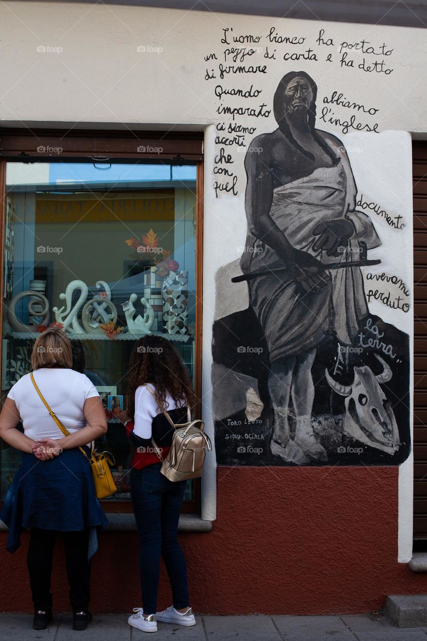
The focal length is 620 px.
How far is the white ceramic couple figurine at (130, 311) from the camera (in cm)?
492.2
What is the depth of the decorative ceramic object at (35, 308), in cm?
489.5
